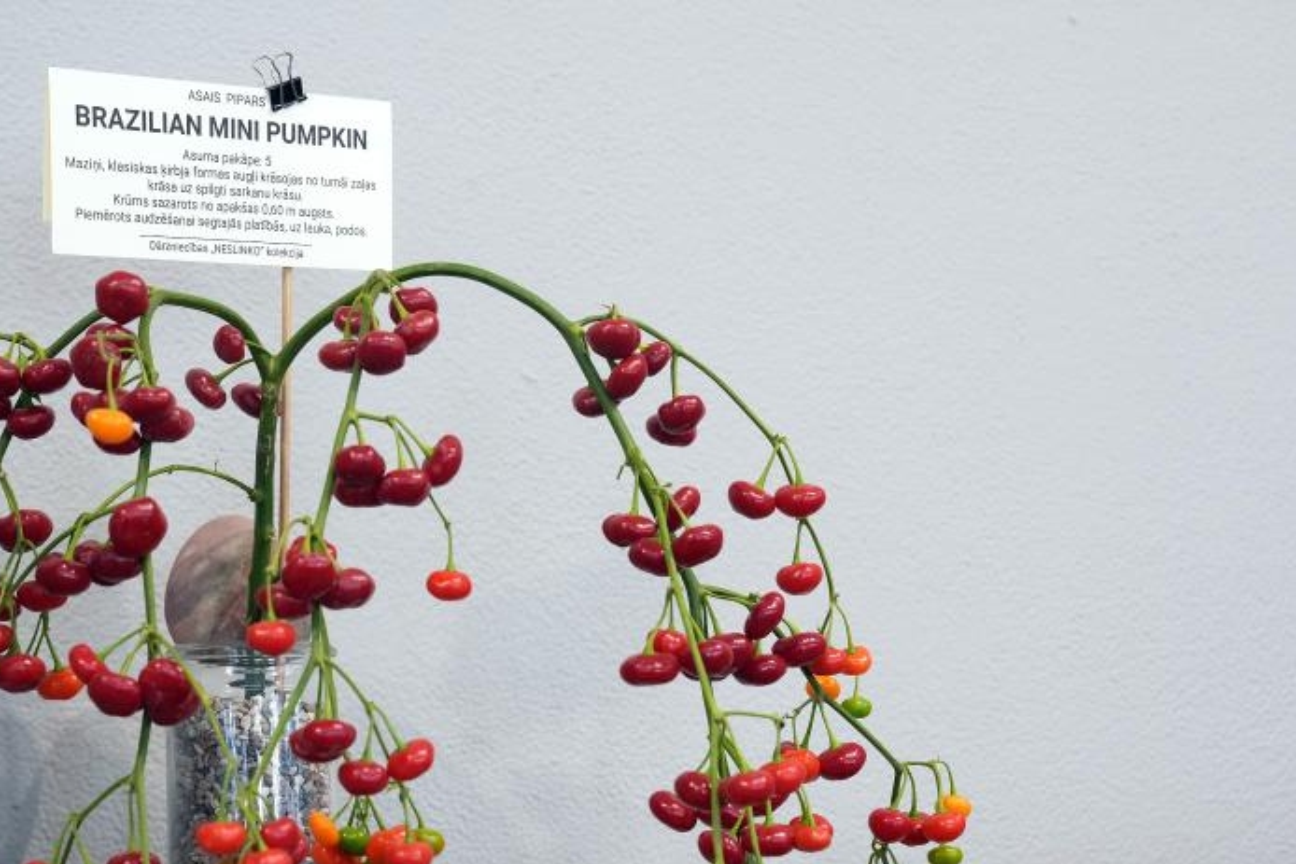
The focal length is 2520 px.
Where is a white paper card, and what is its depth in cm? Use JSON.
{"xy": [213, 174], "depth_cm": 112.1}
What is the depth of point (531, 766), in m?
1.366
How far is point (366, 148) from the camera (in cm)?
115.0
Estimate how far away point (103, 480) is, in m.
1.268
